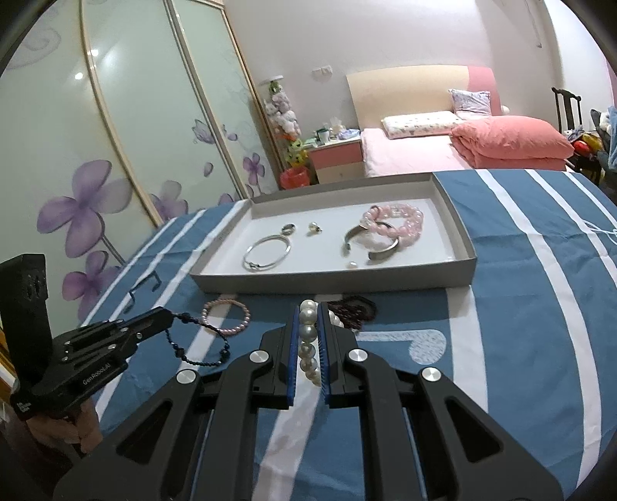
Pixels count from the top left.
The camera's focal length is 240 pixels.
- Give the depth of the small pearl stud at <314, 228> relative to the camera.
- 33.4 centimetres.
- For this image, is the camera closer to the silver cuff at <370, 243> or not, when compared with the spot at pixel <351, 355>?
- No.
